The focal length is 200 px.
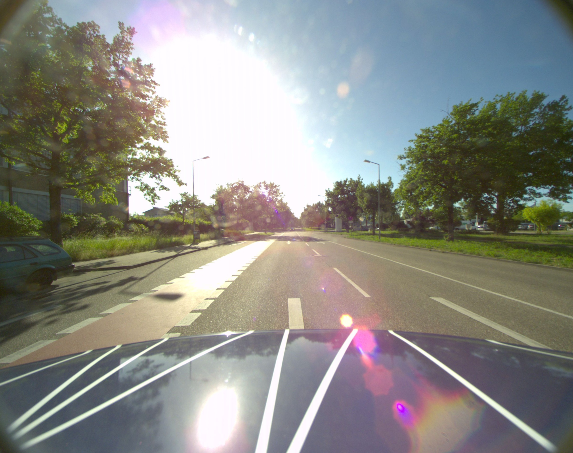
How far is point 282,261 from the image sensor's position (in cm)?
953

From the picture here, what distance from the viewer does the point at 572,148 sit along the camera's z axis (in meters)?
15.1

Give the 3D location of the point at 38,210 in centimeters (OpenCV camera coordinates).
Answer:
(-2016, -150, 1627)

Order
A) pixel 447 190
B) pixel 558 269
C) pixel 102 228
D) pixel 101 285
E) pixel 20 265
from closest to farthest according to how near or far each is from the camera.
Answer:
pixel 20 265, pixel 101 285, pixel 558 269, pixel 447 190, pixel 102 228

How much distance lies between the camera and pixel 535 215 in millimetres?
24920

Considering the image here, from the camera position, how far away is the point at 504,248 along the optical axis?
40.1 ft

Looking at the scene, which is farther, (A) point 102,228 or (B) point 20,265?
(A) point 102,228

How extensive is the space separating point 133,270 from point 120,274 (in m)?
0.57

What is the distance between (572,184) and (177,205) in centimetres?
3366

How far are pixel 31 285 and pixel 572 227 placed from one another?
2986 cm

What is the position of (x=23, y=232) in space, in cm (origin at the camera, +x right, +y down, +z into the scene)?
(-1412, 18, 1076)

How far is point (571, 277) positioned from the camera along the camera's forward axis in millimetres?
6878

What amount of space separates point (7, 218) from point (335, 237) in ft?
100.0

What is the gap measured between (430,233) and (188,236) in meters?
32.0

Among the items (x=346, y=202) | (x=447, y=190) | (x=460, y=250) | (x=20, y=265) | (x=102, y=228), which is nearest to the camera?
(x=20, y=265)

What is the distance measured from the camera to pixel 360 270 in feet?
24.9

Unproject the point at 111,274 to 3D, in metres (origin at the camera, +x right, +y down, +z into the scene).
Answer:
(-6.90, 1.78, 7.88)

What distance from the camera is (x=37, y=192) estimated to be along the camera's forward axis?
637 inches

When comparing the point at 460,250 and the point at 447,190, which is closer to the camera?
the point at 460,250

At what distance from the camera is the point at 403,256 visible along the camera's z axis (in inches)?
442

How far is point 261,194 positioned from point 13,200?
1156 inches

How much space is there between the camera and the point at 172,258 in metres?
11.4

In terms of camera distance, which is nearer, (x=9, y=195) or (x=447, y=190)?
(x=447, y=190)
